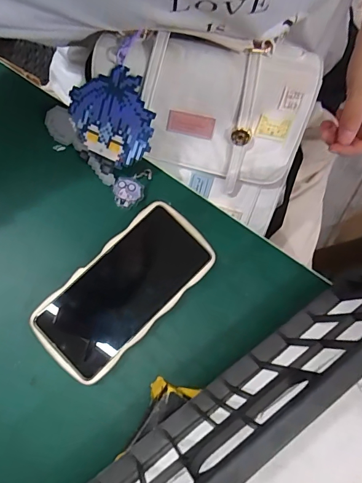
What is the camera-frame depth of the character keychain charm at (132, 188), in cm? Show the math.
Edge pixels: (115, 180), (150, 179)
Physical size across the view ~ 3.4 cm
Apparent size = sqrt((150 - 115)**2 + (180 - 179)**2) = 35 px
Focal length ~ 390 px
Depth = focal length * physical size / apparent size = 390 * 3.4 / 35 = 37.9 cm
